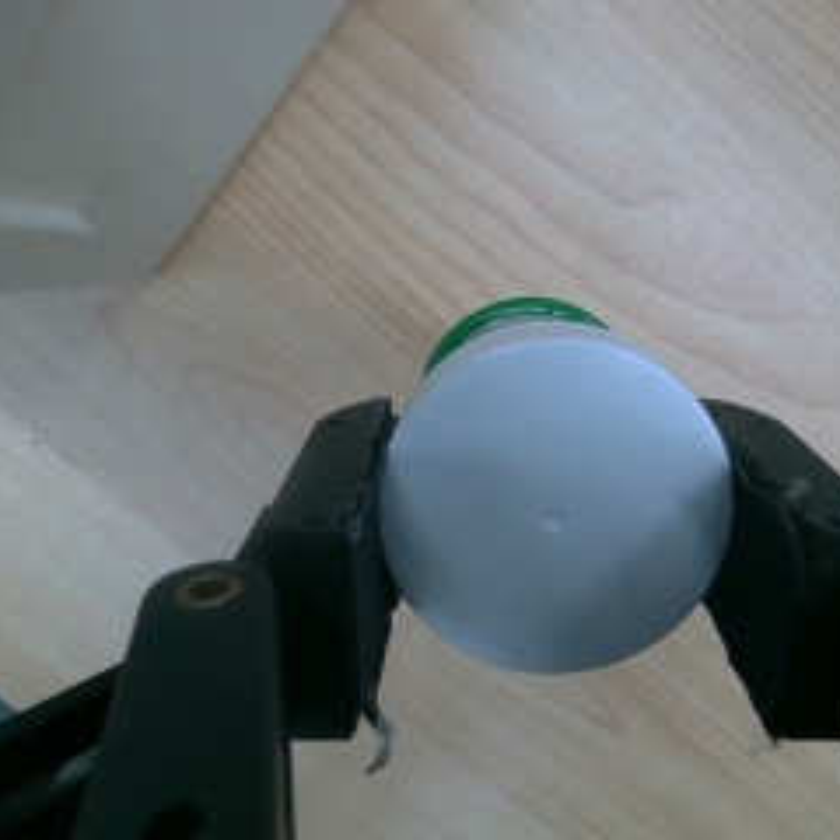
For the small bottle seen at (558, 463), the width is 4 centimeters.
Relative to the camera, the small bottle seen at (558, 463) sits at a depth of 9 centimeters.
